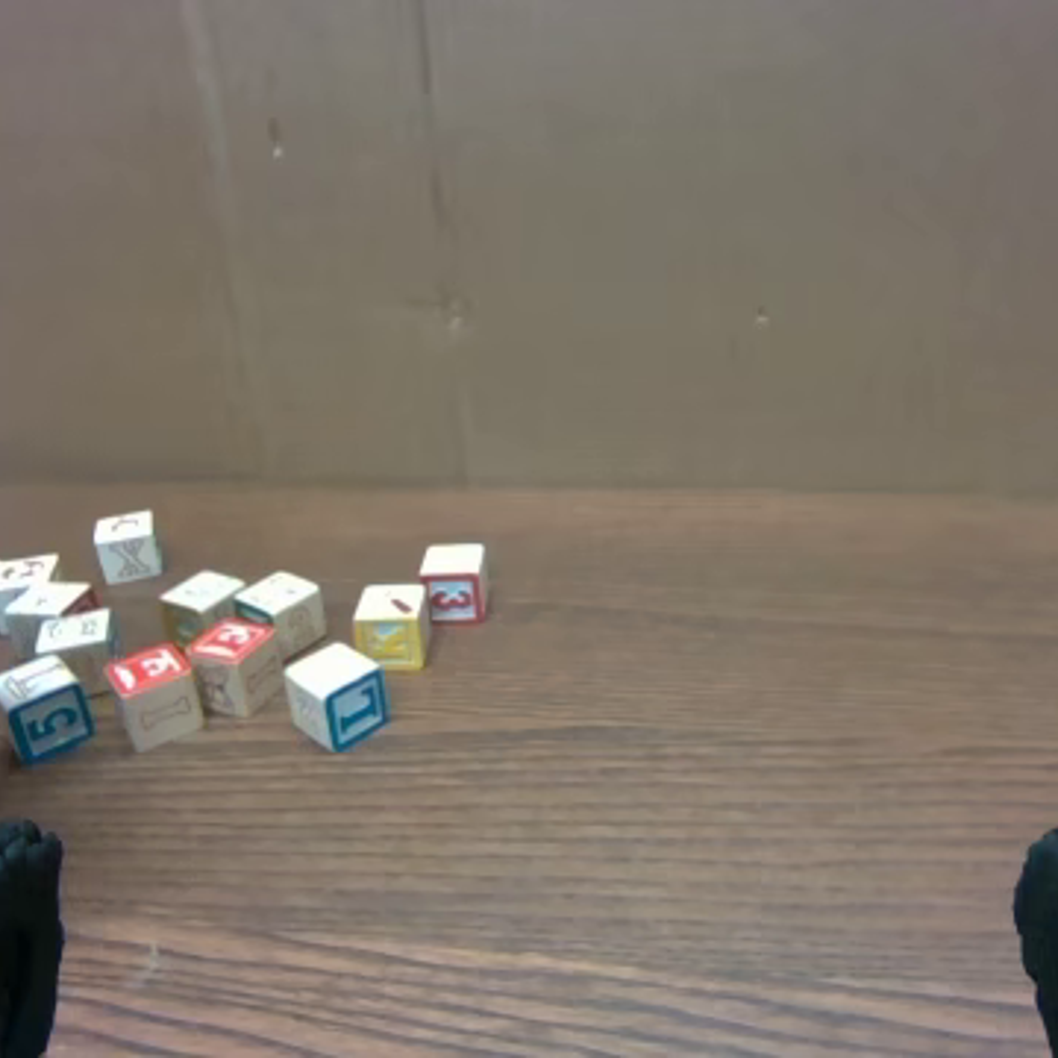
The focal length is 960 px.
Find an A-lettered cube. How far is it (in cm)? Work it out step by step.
Pixel: (151, 677)
Endpoints: (142, 655), (174, 740)
Size in the image = √((174 - 142)² + (740 - 655)²) = 91 px
True size ≈ 4.0 cm
Depth = focal length · true size / size in the image = 960 · 4.0 / 91 = 42.2 cm
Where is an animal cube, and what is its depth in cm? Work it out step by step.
Pixel: (333, 680)
Endpoints: (315, 652), (359, 739)
Size in the image = √((359 - 315)² + (739 - 652)²) = 97 px
True size ≈ 4.1 cm
Depth = focal length · true size / size in the image = 960 · 4.1 / 97 = 40.6 cm
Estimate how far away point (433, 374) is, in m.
0.621
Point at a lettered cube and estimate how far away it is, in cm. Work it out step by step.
Pixel: (392, 606)
Endpoints: (392, 586), (392, 668)
Size in the image = 668 - 586 = 82 px
True size ≈ 3.9 cm
Depth = focal length · true size / size in the image = 960 · 3.9 / 82 = 45.7 cm
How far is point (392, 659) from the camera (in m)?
0.450
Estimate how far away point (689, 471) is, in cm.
62.5
